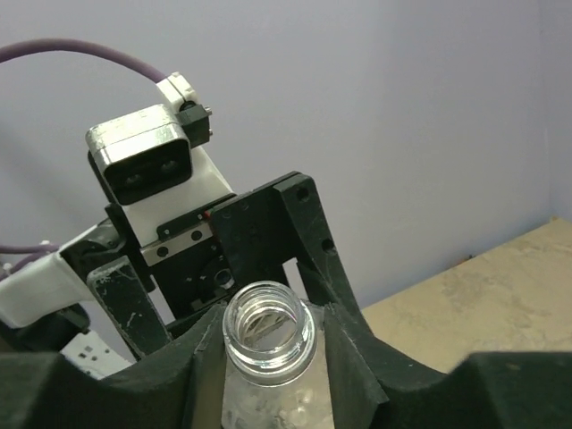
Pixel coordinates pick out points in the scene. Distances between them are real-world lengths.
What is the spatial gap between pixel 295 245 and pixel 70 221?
0.590m

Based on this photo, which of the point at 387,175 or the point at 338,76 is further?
the point at 387,175

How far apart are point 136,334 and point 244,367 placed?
0.084 m

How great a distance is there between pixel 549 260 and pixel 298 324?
791 mm

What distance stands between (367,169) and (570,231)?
1.459ft

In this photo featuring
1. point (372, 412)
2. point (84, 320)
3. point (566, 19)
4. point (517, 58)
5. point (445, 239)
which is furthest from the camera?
point (445, 239)

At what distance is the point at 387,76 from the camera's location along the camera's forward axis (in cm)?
69.2

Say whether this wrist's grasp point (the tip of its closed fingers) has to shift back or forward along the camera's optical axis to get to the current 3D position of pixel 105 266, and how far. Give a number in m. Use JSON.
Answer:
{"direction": "forward", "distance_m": 0.043}

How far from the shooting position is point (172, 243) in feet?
0.689

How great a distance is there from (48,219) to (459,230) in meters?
0.798

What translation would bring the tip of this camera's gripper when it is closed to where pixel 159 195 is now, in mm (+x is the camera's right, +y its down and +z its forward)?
(-65, -48, 64)

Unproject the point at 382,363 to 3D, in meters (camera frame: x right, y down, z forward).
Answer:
(0.020, 0.031, 0.080)

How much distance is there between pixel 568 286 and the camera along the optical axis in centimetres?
66.8

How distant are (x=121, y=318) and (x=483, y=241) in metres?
0.836

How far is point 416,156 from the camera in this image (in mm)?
752

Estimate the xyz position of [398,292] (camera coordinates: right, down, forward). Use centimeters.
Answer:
(23.5, 16.4, 81.2)

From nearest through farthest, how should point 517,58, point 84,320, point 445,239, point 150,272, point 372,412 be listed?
1. point 372,412
2. point 150,272
3. point 84,320
4. point 517,58
5. point 445,239

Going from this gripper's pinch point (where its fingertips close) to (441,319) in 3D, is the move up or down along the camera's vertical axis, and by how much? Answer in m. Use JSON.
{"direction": "down", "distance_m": 0.155}

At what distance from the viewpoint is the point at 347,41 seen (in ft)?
2.166

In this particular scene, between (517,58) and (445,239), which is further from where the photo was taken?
(445,239)

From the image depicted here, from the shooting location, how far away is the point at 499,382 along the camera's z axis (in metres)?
0.035

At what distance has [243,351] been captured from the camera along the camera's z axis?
0.128 meters

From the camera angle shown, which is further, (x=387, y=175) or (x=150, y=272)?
(x=387, y=175)

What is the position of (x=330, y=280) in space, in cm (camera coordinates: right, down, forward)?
(2.4, 3.6, 21.1)

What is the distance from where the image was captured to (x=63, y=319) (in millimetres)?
461

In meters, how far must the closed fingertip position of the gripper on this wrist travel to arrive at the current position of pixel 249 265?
0.082

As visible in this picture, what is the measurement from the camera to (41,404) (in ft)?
0.108
